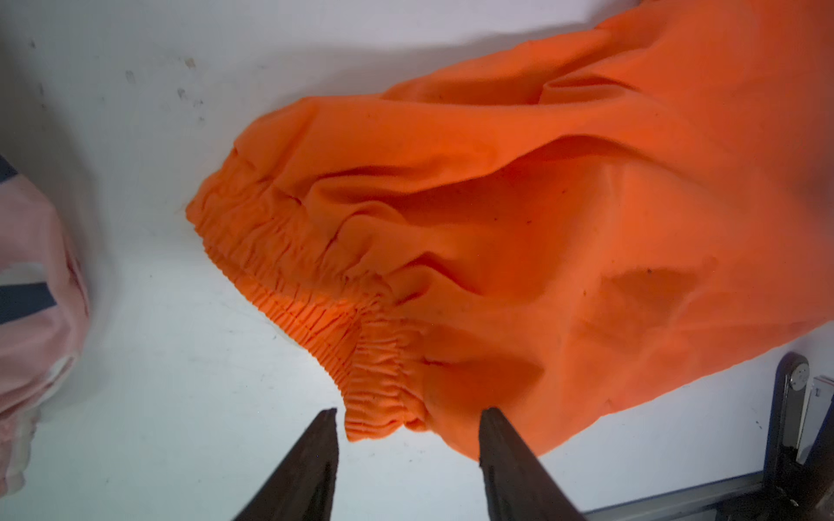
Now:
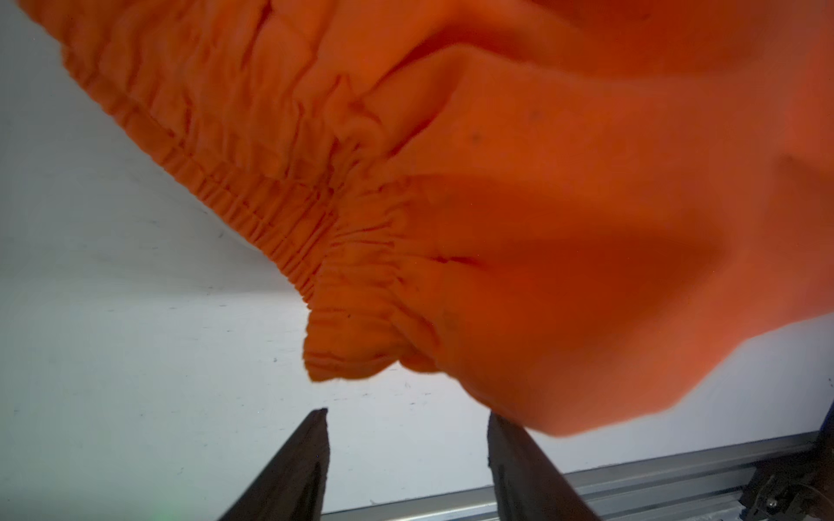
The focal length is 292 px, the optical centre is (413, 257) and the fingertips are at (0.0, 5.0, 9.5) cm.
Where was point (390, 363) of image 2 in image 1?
[398, 426]
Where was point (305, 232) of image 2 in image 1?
[337, 337]
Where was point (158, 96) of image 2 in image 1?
[261, 269]
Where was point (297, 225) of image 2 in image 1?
[333, 332]
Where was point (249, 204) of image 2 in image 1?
[303, 322]
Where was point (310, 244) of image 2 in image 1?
[341, 345]
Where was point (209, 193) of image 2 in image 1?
[277, 316]
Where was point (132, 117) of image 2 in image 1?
[239, 277]
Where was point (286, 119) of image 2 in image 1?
[338, 282]
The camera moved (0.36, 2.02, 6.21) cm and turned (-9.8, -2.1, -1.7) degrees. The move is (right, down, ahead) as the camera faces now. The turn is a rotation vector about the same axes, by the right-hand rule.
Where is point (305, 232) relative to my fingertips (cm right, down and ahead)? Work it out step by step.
Match in image 1: (337, 337)
Lens distortion: small, but non-square pixels can throw off triangulation
Depth by eye ≈ 10.5 cm
Right of the camera = (x - centre x) · depth / focal length = (305 - 413) · 10.5 / 292 = -3.9 cm
Down from the camera = (y - centre y) · depth / focal length = (232 - 257) · 10.5 / 292 = -0.9 cm
From the fingertips = (right, down, depth) - fingertips = (-3.9, -0.9, 10.5) - (0.0, 5.0, 9.5) = (-3.9, -5.9, 1.0) cm
Between the fingers? no
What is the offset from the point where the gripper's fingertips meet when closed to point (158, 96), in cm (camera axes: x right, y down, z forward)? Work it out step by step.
Match in image 1: (261, 269)
Lens distortion: small
Corrected for the turn = (261, 269) rotated by (9.8, 2.1, 1.7) degrees = (274, 215)
Disparity in y = 215 - 96 = 119 px
Pixels from centre = 215 - 257 = -42 px
Depth = (focal length · move down - pixels from centre · move ahead) / disparity = (292 · 2.02 - (-42) · 6.21) / 119 = (589.84 - (-260.82)) / 119 = 850.66 / 119 = 7.1 cm
Right of the camera ≈ -6.3 cm
Down from the camera ≈ -3.7 cm
From the fingertips = (right, down, depth) - fingertips = (-6.3, -3.7, 7.1) - (0.0, 5.0, 9.5) = (-6.3, -8.7, -2.4) cm
Between the fingers? no
